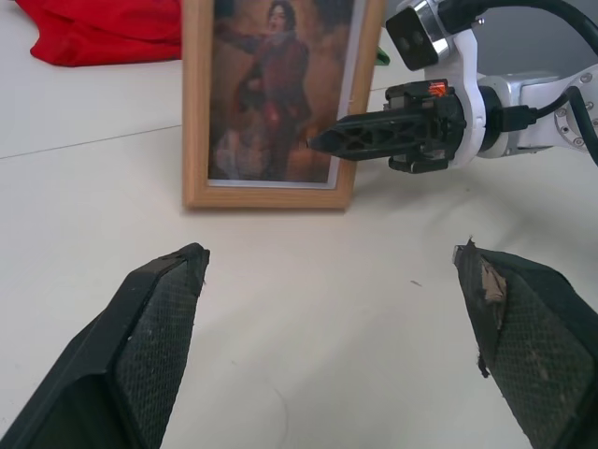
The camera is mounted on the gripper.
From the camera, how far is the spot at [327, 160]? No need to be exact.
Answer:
approximately 26 cm
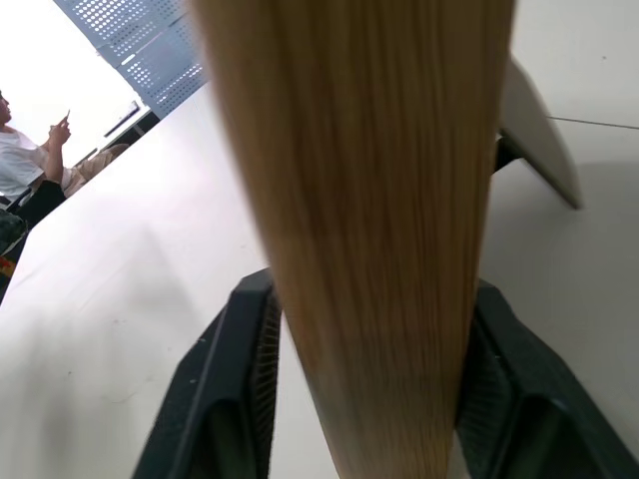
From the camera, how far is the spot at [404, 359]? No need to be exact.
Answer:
approximately 7 cm
